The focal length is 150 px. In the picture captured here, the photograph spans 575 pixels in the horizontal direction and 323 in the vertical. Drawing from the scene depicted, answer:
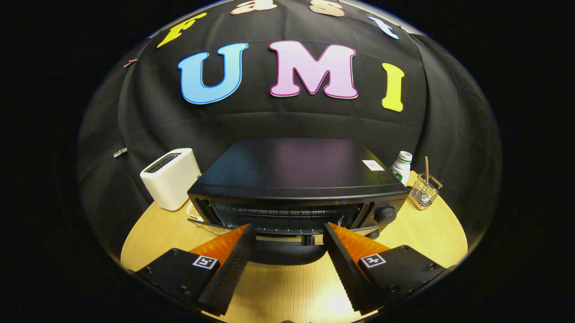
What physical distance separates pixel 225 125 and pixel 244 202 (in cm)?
49.2

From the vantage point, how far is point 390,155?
678 mm

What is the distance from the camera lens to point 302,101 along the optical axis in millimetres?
516

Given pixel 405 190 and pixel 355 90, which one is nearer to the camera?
pixel 405 190

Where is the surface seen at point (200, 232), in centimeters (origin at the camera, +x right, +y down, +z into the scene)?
(-23.7, 19.5, 29.3)

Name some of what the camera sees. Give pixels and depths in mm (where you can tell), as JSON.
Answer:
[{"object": "small wire basket", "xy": [423, 192]}, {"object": "wire rack", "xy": [288, 212]}, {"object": "white bottle", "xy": [401, 167], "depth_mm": 298}, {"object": "wooden tabletop", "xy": [418, 233]}, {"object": "white two-slot toaster", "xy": [171, 178], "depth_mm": 330}, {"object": "round knob", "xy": [385, 214], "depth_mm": 176}]

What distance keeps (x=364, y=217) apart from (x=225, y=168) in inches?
9.59

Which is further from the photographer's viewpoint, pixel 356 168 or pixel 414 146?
pixel 414 146

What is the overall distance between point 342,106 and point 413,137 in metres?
0.53

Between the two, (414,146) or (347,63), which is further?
(414,146)

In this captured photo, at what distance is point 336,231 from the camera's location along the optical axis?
0.12 m

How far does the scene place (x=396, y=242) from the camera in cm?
24.7

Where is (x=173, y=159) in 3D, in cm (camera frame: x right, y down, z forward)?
(-36.5, -2.8, 34.9)

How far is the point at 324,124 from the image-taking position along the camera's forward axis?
57.0 centimetres

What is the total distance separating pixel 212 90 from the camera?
0.45 meters

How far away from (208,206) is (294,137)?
46.9cm

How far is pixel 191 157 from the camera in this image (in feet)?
1.40

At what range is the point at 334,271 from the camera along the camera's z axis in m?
0.21
